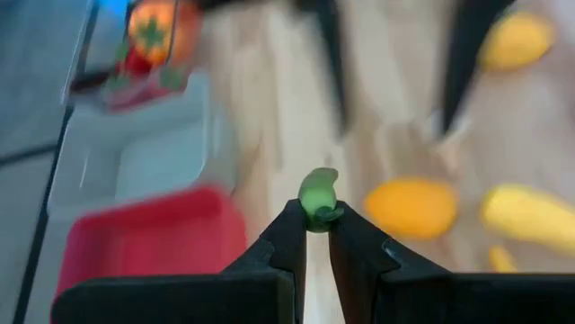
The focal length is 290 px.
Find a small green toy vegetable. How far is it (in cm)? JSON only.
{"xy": [319, 198], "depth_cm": 9.9}
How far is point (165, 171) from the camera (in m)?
0.385
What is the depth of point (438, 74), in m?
0.333
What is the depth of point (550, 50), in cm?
30.8
